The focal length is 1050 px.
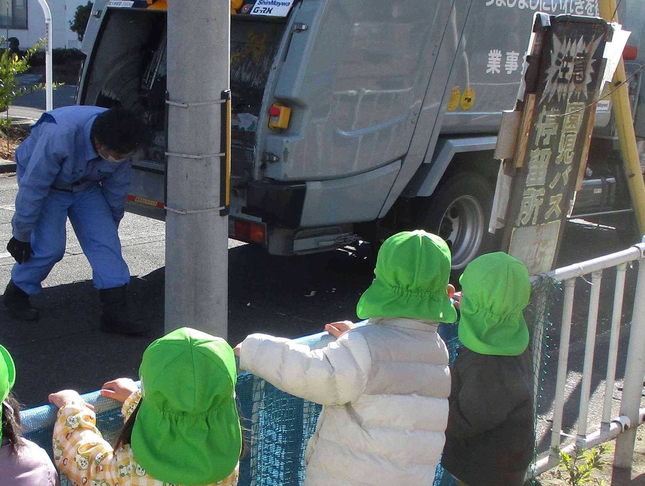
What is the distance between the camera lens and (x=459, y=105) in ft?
26.0

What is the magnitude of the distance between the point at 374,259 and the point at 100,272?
126 inches

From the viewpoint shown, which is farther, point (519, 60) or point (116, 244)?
point (519, 60)

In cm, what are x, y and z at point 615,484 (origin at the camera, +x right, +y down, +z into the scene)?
(137, 114, 500)

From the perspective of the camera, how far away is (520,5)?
821 centimetres

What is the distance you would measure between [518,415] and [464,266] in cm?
434

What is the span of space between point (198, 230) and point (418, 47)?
396 centimetres

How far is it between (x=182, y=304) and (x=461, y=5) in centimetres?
445

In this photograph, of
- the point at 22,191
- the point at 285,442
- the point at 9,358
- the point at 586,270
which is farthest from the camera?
the point at 22,191

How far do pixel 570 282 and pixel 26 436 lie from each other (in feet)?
7.82

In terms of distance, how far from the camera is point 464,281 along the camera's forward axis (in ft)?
11.5

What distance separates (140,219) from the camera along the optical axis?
9825 millimetres

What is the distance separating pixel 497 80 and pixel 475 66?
33 cm

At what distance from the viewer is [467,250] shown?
8.38 metres

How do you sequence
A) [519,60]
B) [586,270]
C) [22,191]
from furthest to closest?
[519,60], [22,191], [586,270]

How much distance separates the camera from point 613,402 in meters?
5.92

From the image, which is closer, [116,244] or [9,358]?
[9,358]

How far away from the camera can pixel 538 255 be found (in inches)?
195

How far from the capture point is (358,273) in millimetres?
8527

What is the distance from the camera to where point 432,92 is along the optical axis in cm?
761

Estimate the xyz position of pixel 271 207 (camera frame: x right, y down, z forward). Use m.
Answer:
(-0.33, -0.23, 6.78)

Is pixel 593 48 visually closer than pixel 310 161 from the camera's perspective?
Yes

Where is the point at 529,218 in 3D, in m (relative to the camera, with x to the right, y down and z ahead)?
(0.91, -0.10, 4.79)
